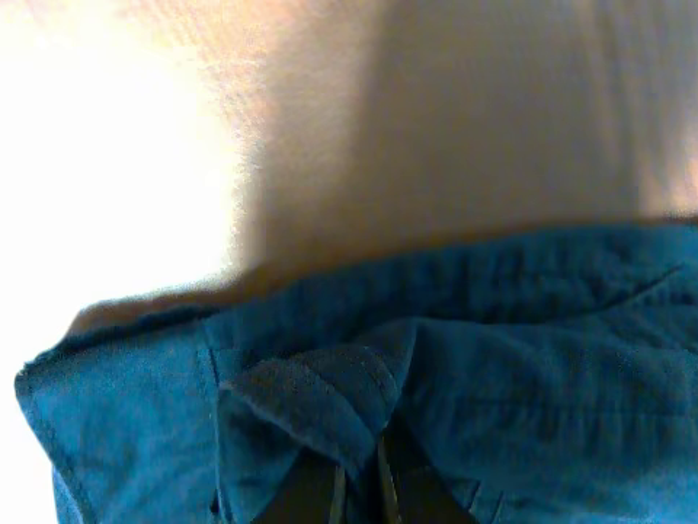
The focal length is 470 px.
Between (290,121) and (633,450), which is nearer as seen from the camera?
(290,121)

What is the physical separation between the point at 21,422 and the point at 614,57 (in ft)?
0.678

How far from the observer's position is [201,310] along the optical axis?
5.20 inches

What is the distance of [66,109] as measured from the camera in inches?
4.47

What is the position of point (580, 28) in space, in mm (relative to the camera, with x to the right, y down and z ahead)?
(72, -73, 144)

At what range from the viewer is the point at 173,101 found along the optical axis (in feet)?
0.391

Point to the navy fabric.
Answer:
(329, 393)

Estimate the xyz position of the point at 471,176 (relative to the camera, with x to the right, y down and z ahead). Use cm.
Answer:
(3.8, -2.7, 14.7)

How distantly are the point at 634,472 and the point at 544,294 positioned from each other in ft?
0.209

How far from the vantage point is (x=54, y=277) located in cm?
12.1

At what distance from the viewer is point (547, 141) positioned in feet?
0.494

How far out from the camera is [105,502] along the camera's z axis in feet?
0.414

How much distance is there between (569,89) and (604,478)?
0.125 m

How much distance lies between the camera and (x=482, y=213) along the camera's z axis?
150mm

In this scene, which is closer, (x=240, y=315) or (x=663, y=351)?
(x=240, y=315)

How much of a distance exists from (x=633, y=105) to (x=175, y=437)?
0.177 meters

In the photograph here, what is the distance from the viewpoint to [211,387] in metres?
0.126

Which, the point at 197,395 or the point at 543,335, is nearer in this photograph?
the point at 197,395
